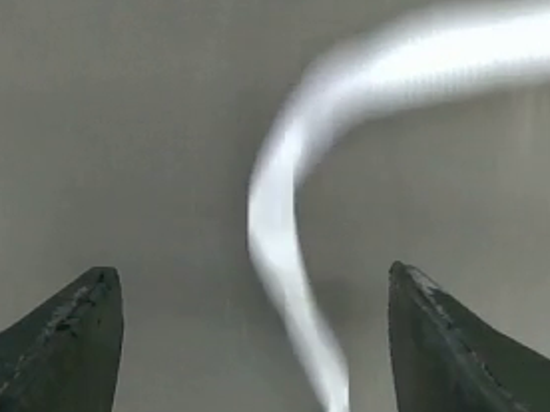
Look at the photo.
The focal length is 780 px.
Q1. depth of point (x=325, y=78)
(in millimetres) Format: JSON
A1. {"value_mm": 172}

Q2. Quick sanity check: point (x=72, y=249) more than 350 mm out from the camera? Format: JSON
A2. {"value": false}

Q3. Which one is closer to the lens, point (x=291, y=241) or point (x=491, y=371), in this image? Format: JSON
A3. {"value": "point (x=491, y=371)"}

Q4. What's the distance from my viewpoint to point (x=417, y=168) in millimetres? Format: JSON
A4. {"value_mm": 173}

Q5. Report the depth value at point (x=226, y=118). (in millimetres) Format: JSON
A5. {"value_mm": 177}

Q6. How far is point (x=417, y=168) away from point (x=491, y=371) in millimetres? Format: JSON
A6. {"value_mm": 82}

